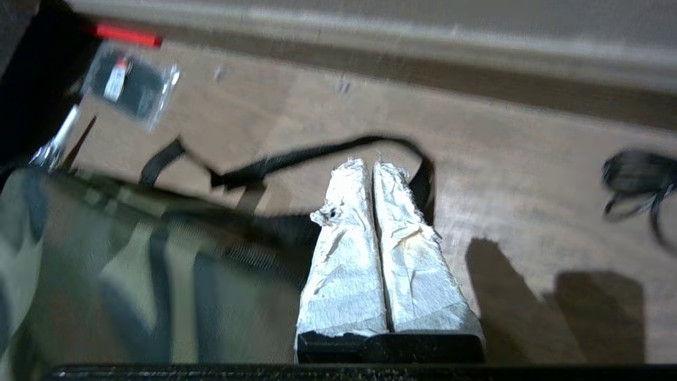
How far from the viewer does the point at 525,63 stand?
259 mm

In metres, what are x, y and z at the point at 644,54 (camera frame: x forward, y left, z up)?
(0.214, -0.191, 0.087)

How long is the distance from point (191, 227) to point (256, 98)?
0.950ft

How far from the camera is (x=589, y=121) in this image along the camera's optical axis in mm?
280

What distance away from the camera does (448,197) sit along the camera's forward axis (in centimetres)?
31.8

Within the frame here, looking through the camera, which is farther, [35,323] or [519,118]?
[519,118]

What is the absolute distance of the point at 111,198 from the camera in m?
0.226

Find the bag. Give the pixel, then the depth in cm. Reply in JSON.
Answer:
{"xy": [106, 254], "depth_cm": 21.2}

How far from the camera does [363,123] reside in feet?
1.218

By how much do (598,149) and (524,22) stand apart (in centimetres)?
12.4

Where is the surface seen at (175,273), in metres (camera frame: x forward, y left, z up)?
(0.184, 0.089, -0.044)

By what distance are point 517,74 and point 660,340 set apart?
21.6 centimetres

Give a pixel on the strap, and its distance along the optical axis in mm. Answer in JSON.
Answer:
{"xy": [296, 155], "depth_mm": 391}

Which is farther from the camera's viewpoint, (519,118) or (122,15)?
(122,15)

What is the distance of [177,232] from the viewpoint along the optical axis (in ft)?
0.630

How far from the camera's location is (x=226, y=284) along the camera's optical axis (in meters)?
0.169

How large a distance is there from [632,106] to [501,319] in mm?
189

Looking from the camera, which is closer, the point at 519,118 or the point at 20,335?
the point at 20,335

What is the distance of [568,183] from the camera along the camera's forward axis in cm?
27.9
